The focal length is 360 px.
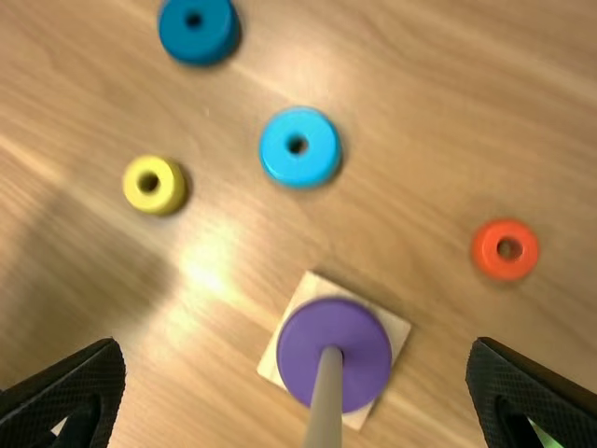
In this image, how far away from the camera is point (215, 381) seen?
0.286 metres

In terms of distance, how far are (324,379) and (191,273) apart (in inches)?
5.84

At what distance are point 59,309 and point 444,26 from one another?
1.295 ft

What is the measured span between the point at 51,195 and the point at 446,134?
336mm

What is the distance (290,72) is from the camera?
0.297 metres

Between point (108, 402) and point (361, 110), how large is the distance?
0.856ft

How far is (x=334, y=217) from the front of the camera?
28.5 cm

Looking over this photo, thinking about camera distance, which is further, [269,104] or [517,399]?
[269,104]

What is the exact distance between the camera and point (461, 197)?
274 mm

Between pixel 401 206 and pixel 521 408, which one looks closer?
pixel 521 408

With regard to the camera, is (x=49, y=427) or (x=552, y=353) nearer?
(x=49, y=427)

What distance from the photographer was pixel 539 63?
27.3 cm

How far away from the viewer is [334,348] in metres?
0.236

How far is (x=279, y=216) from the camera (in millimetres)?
290

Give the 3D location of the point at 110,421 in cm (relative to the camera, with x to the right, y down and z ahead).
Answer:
(-4.6, 4.9, 9.0)

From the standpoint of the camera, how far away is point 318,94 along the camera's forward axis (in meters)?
0.293

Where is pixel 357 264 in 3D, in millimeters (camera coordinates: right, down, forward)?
(50, 30, 280)
